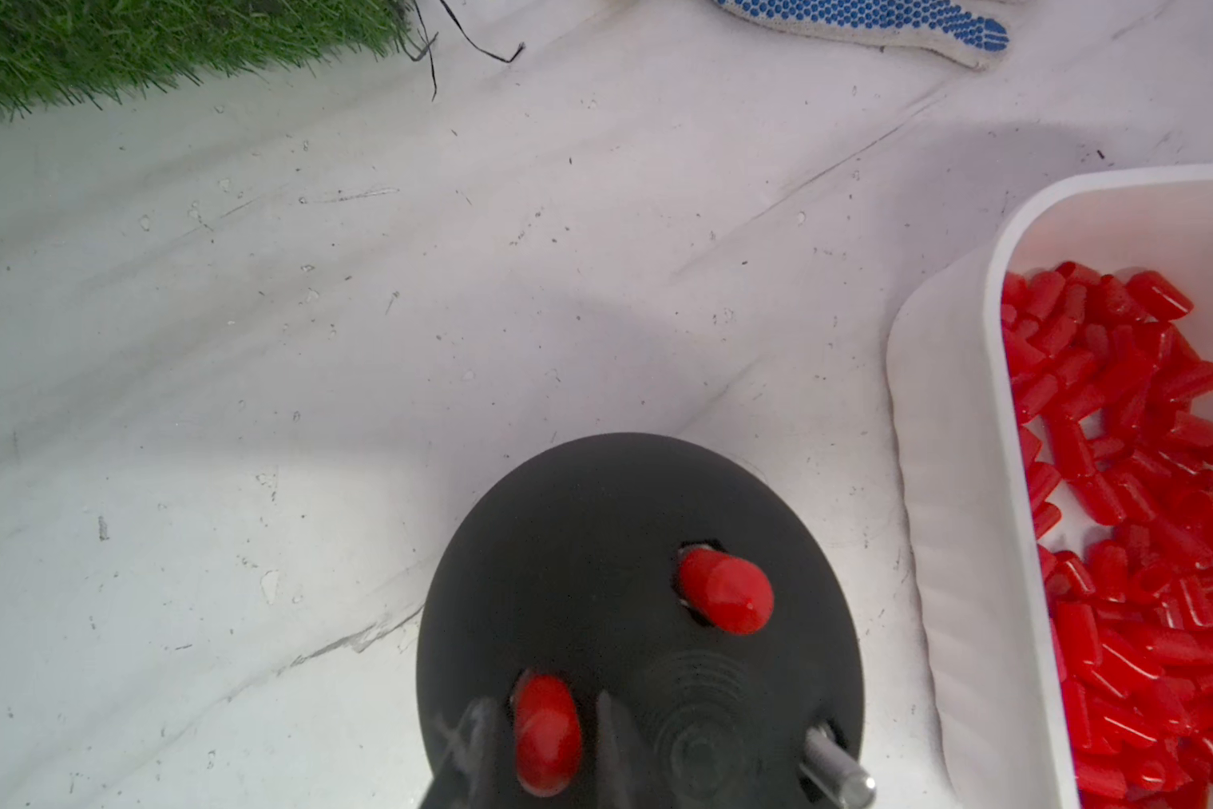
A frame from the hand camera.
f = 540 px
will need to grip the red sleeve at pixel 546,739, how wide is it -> Approximately 1.1 centimeters
